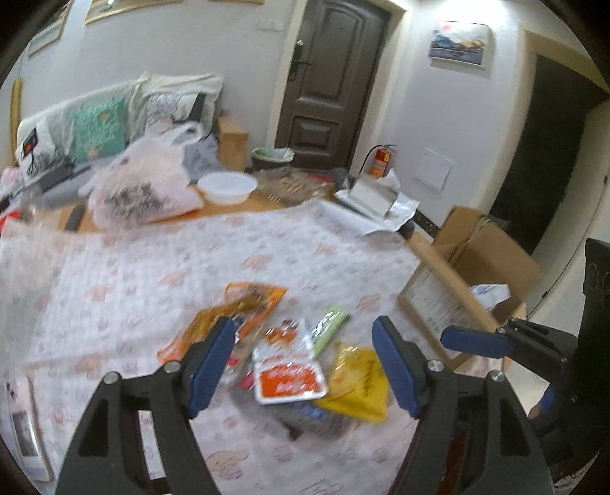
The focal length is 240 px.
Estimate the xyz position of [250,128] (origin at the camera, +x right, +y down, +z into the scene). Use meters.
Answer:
(-0.405, -0.975, 1.534)

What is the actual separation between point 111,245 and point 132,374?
261 millimetres

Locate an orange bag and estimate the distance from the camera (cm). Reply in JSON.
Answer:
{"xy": [236, 312], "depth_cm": 26.5}

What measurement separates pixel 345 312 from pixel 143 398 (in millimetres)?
298

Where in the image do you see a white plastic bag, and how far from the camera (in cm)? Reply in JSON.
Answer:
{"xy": [141, 190], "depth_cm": 31.5}

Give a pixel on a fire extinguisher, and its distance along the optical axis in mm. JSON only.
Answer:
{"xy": [379, 160], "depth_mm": 1935}

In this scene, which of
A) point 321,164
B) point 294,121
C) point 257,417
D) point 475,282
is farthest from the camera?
point 321,164

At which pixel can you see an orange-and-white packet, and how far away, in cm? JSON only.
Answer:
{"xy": [290, 379], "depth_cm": 20.9}

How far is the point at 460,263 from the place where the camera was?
368 millimetres

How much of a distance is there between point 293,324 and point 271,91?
1.733 meters

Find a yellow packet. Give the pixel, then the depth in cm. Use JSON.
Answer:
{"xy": [358, 381], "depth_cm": 22.5}

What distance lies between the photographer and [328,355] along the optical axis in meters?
0.269

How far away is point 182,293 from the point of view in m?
0.291

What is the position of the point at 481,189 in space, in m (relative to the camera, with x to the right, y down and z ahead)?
(1.238, -0.477, 1.228)

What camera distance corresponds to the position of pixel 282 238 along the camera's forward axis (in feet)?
1.430

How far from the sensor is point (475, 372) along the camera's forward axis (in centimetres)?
26.6

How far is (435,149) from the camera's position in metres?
1.521

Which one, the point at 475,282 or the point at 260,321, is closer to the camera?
the point at 260,321

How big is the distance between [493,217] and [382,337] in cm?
331.4

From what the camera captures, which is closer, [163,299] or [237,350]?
[237,350]

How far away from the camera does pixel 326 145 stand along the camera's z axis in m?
2.113

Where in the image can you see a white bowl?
[227, 187]

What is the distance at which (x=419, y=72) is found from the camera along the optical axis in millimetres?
1388
